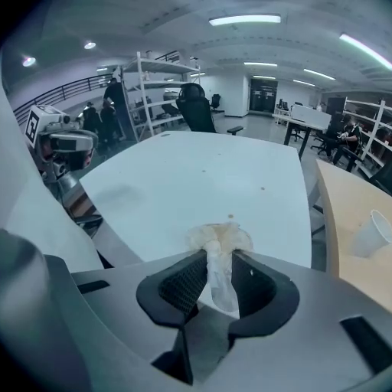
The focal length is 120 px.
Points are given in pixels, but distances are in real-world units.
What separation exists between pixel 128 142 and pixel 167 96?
1521 mm

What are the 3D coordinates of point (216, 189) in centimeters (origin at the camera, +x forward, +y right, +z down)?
(24.7, 4.4, -1.4)

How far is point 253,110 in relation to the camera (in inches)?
201.16

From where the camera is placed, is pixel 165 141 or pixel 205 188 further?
pixel 165 141

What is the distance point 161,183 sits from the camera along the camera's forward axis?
0.954 ft

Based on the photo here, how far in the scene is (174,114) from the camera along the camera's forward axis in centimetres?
272.6

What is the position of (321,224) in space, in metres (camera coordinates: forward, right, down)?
(0.760, 1.299, 0.318)

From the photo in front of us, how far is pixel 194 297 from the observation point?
0.255 feet

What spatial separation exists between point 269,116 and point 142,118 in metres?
6.496

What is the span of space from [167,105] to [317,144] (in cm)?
467.2

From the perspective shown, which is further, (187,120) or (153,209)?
(187,120)

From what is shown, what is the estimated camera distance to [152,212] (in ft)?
0.745

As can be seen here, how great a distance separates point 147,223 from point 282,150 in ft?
1.669

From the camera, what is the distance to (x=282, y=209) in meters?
0.179

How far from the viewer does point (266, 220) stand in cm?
17.1

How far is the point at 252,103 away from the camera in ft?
16.153

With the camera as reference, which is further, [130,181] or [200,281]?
[130,181]
